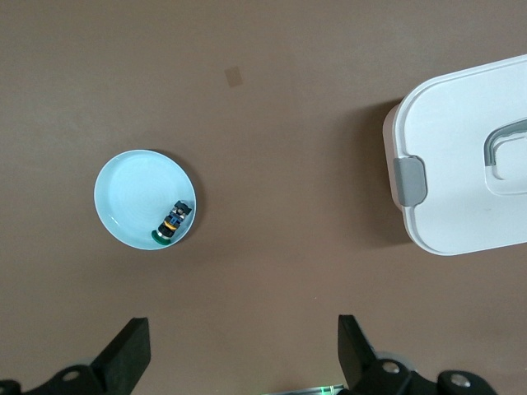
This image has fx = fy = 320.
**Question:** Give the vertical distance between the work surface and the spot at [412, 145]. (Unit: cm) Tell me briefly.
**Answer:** It's 15.2 centimeters up.

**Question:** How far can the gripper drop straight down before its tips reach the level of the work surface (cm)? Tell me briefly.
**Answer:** The tips are 41.9 centimeters up.

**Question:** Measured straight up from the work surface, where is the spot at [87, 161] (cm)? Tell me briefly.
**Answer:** Its height is 0.0 centimeters.

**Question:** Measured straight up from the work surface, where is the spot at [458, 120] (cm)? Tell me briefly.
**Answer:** It's 15.3 centimeters up.

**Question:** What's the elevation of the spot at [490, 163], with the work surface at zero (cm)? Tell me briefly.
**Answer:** Its height is 15.4 centimeters.

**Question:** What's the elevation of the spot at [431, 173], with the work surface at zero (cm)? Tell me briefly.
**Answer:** It's 15.3 centimeters up.

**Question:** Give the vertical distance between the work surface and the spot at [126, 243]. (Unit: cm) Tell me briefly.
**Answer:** Its height is 1.7 centimeters.

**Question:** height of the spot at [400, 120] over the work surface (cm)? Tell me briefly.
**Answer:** Its height is 14.9 centimeters.

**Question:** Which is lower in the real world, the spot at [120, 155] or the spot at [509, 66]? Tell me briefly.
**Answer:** It's the spot at [120, 155].

